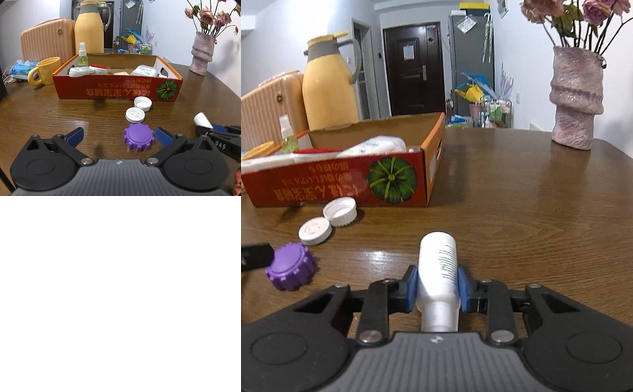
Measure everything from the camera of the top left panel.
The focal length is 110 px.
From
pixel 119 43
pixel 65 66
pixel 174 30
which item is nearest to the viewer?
pixel 65 66

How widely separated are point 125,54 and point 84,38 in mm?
190

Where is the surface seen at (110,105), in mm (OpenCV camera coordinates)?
(-21, 12, 264)

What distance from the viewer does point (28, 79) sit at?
277 mm

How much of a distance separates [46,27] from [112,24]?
13.588 feet

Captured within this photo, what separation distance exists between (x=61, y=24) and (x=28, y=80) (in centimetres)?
27.0

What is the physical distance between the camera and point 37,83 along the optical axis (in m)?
0.317

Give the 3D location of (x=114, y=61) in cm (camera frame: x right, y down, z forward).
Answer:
(-2.2, -15.8, 43.8)

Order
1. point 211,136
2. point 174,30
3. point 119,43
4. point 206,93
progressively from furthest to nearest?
point 119,43 → point 174,30 → point 206,93 → point 211,136

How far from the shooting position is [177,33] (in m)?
1.008

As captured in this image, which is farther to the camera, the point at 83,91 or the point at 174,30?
the point at 174,30

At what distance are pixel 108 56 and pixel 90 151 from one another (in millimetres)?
365

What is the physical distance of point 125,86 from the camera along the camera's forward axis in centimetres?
25.3

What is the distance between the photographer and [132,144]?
16.7 cm

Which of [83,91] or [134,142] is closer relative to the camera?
[134,142]

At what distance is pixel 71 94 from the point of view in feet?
0.872

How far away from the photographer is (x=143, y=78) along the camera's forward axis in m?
0.239

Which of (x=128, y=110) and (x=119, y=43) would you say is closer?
(x=128, y=110)

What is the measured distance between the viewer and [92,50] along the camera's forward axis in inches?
17.73

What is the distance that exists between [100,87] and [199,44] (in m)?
0.559

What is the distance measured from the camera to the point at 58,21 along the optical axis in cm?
33.9

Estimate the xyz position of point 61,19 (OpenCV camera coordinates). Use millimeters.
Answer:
(-253, -349, 341)

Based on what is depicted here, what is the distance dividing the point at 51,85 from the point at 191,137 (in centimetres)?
43.0
